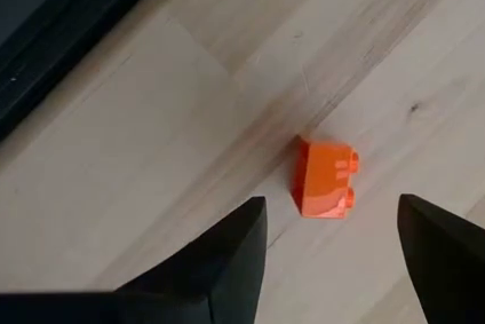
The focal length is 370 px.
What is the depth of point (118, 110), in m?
0.170
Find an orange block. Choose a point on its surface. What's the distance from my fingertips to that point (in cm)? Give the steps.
Where the fingertips would meet: pixel (331, 212), depth ≈ 10.9 cm
Orange block: pixel (327, 165), depth ≈ 15.9 cm
Forward = object depth - fingertip depth = 15.9 - 10.9 = 5.0 cm
Right of the fingertips ≈ 0.3 cm
Down from the fingertips ≈ -1.2 cm
Straight-line distance = sqrt(forward^2 + right^2 + down^2) = sqrt(5.0^2 + 0.3^2 + (-1.2)^2) = 5.2 cm
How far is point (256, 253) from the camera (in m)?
0.088
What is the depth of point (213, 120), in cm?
17.6
